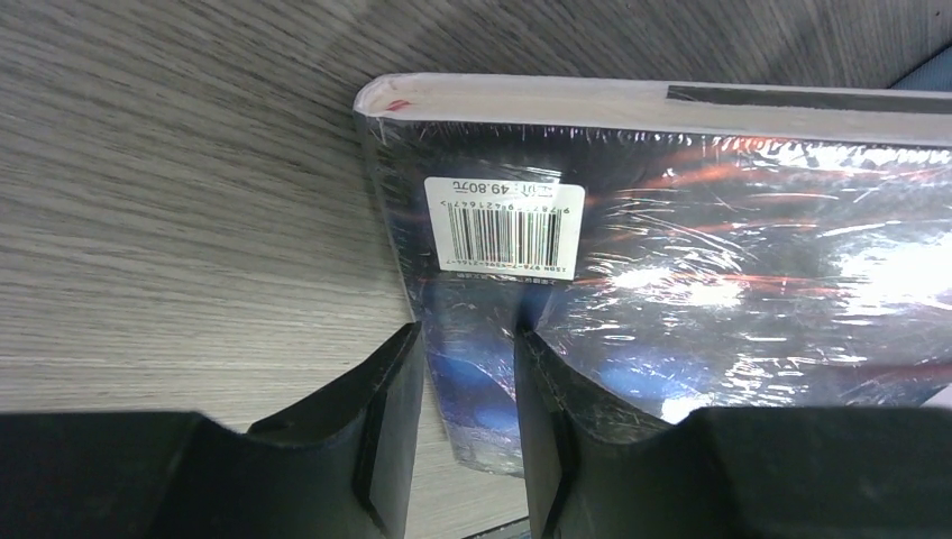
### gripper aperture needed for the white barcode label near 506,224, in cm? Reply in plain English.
The physical width of the white barcode label near 506,224 comes out to 3.5 centimeters.

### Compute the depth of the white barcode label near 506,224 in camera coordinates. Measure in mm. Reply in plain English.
The depth of the white barcode label near 506,224 is 115 millimeters.

